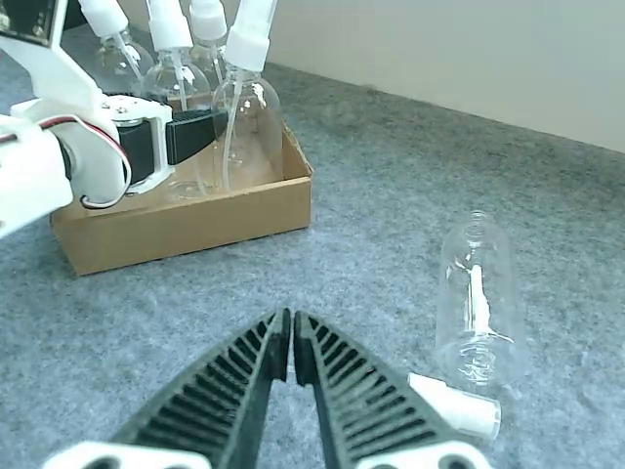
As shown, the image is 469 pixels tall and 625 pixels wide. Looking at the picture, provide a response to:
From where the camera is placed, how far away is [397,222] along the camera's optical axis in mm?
310

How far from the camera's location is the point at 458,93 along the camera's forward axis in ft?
1.40

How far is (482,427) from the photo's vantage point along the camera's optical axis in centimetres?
19.0

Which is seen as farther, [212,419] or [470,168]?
[470,168]

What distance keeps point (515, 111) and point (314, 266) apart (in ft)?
0.85

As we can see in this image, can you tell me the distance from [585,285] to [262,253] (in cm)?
19.9

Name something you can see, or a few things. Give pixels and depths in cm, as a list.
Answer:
- uncapped bottle [478,298]: 23.9 cm
- cardboard box [187,230]: 26.9 cm

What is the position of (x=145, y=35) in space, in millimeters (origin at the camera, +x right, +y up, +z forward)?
(-239, 268, 594)

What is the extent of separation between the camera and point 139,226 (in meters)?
0.26

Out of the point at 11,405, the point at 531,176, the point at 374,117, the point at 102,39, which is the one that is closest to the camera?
the point at 11,405

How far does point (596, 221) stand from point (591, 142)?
0.373 feet

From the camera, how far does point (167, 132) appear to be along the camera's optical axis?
0.24 m

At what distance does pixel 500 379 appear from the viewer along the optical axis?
219mm

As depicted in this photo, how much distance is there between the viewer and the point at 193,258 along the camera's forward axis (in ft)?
0.92

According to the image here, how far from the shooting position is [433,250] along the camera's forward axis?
0.946 ft

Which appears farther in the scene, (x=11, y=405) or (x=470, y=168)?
(x=470, y=168)

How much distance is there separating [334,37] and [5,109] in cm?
33.7

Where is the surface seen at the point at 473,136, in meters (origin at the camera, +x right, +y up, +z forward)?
(0.134, 0.089, 0.398)
